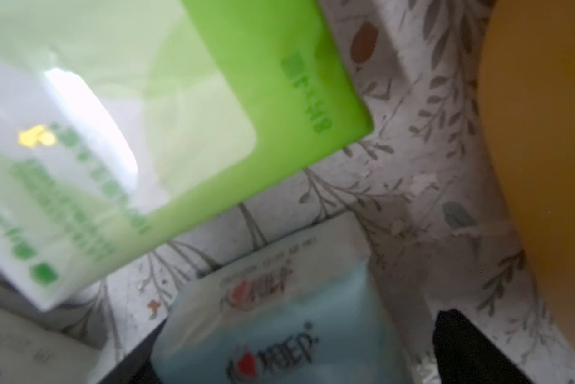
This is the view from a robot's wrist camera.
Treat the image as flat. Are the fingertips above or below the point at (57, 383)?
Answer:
above
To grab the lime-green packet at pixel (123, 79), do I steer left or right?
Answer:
left
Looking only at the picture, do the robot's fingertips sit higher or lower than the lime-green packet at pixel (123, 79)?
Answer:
lower
